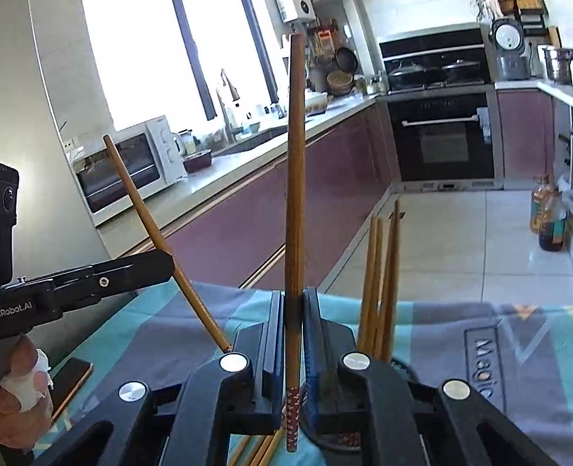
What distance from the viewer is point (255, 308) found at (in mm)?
448

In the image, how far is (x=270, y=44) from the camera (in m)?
2.10

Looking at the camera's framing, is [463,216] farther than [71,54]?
Yes

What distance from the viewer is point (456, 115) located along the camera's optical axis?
1903 mm

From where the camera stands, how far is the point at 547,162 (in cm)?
164.8

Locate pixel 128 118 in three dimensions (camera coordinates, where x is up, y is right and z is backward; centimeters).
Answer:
(53.4, -75.1, -133.8)

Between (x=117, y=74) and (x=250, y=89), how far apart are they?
106.1 centimetres

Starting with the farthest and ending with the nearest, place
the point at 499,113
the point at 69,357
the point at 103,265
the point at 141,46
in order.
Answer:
the point at 499,113
the point at 141,46
the point at 69,357
the point at 103,265

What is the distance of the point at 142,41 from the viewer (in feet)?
4.43

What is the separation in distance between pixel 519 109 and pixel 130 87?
2.32 meters

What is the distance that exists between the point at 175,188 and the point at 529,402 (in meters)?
1.06

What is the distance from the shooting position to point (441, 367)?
0.28 metres

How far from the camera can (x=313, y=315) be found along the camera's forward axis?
0.10 m

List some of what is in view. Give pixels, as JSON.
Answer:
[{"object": "black mesh cup", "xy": [344, 447]}]

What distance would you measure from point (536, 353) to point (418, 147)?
2.20 meters

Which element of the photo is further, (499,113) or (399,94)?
(399,94)

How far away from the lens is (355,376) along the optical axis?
7.3 centimetres

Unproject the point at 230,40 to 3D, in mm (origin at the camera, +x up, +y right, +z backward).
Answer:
(1303, -386, -1910)
